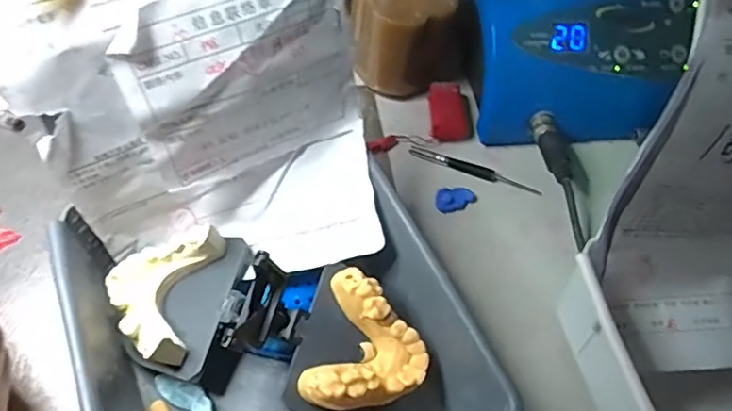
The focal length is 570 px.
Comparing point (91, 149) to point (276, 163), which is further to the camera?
point (276, 163)

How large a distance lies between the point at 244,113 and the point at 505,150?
0.644 feet

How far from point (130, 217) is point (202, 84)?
0.296 ft

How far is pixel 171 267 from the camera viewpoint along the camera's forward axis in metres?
0.283

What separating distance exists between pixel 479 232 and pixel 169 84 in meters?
0.204

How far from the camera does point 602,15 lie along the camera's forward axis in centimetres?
36.9

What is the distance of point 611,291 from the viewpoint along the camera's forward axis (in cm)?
27.9

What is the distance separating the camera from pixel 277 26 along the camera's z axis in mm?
244

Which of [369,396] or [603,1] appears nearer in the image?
[369,396]

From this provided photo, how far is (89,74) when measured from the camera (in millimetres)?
228

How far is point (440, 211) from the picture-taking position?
361 mm

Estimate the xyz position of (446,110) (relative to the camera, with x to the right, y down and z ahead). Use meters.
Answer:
(0.056, -0.066, 0.399)

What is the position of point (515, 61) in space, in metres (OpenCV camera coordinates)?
(0.095, -0.092, 0.364)

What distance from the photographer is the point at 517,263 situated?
0.342m

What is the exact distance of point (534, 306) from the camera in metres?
0.325

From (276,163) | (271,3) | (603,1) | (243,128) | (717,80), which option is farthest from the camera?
(603,1)

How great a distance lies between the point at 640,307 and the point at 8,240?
1.132 ft

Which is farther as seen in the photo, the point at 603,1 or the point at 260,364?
the point at 603,1

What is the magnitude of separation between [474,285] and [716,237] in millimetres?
126

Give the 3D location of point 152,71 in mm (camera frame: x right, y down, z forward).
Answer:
(-86, -54, 231)

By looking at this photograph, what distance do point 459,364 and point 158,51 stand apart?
0.610 feet

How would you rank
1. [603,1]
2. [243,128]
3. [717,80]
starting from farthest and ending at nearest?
[603,1] → [243,128] → [717,80]

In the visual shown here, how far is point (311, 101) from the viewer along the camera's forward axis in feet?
0.920
